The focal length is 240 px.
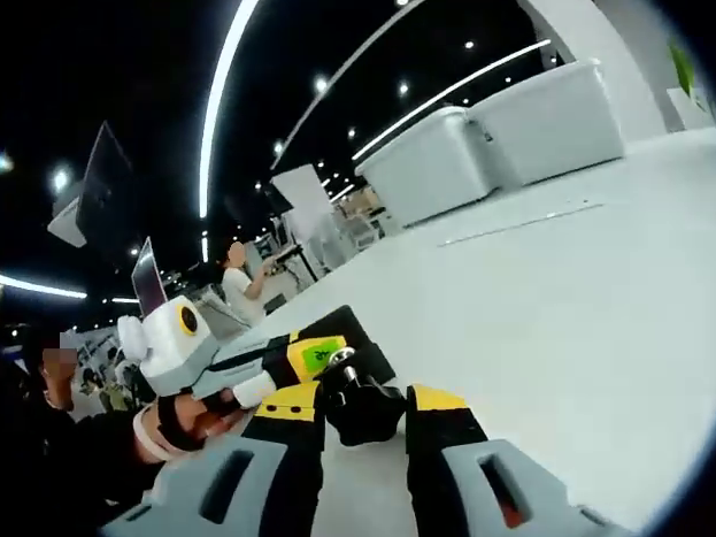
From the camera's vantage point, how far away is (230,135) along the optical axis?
2.82 meters

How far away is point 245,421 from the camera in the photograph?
181 mm

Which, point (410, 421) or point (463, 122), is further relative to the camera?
point (463, 122)

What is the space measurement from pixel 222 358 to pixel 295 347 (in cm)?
8.3

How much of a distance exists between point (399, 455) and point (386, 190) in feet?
2.67

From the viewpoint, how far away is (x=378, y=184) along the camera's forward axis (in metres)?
0.82

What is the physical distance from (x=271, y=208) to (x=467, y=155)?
1.73m

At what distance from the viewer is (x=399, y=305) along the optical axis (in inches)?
10.69

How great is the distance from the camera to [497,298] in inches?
6.93

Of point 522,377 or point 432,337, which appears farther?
point 432,337

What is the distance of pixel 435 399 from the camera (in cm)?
8.2

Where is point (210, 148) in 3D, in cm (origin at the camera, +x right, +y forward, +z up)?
(-184.4, 233.8, 148.0)

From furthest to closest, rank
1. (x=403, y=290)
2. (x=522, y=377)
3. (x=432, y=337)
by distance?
(x=403, y=290)
(x=432, y=337)
(x=522, y=377)

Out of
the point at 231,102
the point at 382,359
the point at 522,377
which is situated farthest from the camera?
the point at 231,102

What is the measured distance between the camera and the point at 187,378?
134 mm

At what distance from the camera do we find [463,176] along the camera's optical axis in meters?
0.60

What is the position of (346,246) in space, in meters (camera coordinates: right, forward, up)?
(-0.179, 3.766, 0.340)

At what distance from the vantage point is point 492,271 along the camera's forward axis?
0.22 meters

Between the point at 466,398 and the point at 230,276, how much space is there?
1.71m

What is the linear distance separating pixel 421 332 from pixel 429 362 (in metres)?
0.04

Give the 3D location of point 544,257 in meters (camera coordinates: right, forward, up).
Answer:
(0.178, 0.182, 0.011)

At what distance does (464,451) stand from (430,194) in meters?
0.75

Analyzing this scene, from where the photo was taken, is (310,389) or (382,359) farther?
(382,359)
